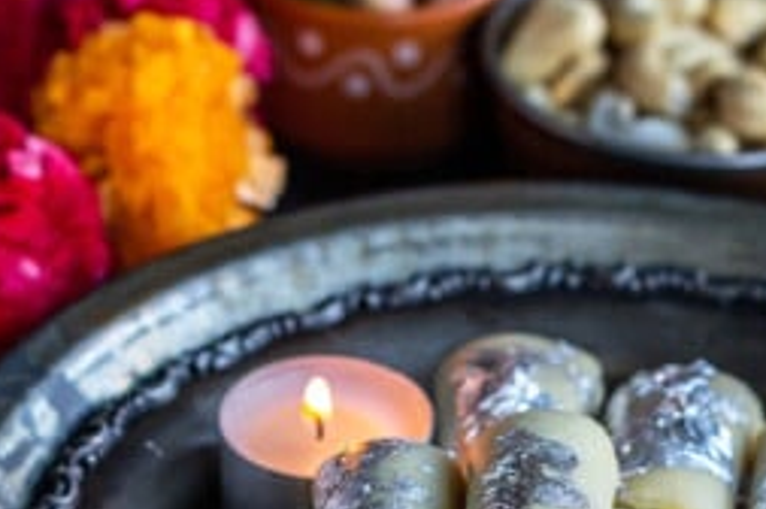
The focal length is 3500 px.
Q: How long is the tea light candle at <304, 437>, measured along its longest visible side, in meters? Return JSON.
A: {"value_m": 0.038}
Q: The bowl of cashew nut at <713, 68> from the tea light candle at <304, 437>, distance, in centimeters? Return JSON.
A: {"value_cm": 14.5}
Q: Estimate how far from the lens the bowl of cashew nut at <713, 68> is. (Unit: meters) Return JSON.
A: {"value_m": 0.720}
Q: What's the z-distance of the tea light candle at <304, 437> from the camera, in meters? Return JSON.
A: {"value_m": 0.627}
